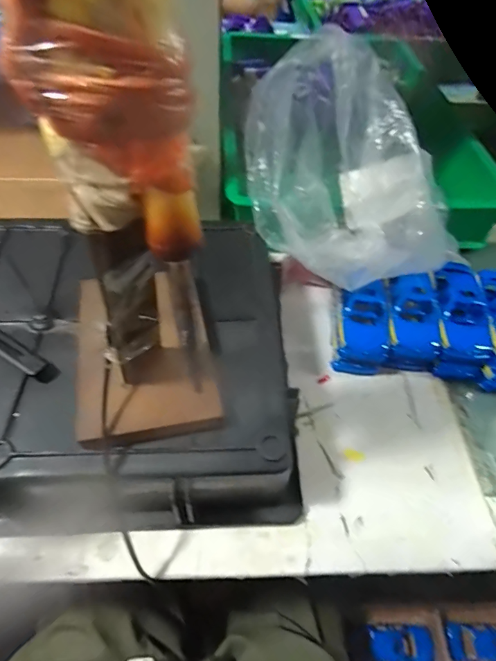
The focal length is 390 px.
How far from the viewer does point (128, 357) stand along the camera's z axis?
276 millimetres

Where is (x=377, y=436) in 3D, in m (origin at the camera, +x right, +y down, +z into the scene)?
(0.128, 0.105, 0.391)

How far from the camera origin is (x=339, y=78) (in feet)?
1.206

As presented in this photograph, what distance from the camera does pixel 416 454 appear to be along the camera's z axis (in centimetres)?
38.0

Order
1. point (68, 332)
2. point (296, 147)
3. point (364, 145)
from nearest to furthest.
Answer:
1. point (68, 332)
2. point (364, 145)
3. point (296, 147)

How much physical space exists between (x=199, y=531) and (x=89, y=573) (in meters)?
0.089

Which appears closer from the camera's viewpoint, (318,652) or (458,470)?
(458,470)

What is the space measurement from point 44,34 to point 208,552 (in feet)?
1.122

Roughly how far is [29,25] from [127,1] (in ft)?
0.092

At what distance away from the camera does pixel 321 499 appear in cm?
35.3

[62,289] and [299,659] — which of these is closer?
[62,289]

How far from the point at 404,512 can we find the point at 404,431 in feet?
0.255

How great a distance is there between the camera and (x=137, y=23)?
0.113 meters

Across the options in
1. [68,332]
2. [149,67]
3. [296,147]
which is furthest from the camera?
[296,147]

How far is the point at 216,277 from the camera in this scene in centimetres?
38.8

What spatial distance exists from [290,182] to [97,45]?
35.5cm

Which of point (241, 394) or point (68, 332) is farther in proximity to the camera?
point (68, 332)

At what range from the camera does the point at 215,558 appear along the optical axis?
0.323 m

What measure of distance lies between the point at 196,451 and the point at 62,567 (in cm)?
15.0

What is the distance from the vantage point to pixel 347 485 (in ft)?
1.185

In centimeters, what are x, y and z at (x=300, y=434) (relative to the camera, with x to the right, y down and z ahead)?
(5.2, 10.2, 38.7)

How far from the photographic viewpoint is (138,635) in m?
0.469

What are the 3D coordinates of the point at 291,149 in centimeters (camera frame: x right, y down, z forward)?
(4.9, -20.5, 44.6)
